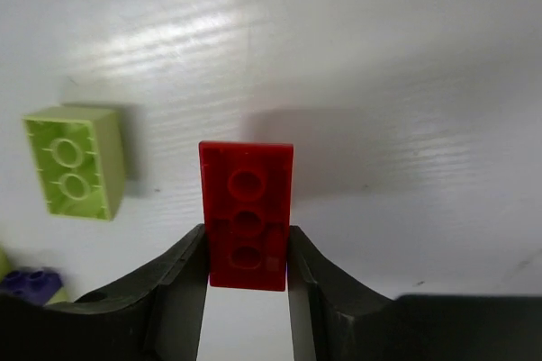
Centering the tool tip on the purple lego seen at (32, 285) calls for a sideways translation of 128 mm to the left.
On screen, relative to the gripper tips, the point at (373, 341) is lower.
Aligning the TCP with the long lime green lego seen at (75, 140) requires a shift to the left.
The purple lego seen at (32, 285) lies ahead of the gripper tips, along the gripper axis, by 5 mm.
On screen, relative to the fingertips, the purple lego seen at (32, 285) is lower.
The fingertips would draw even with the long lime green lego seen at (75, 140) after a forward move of 31 mm.
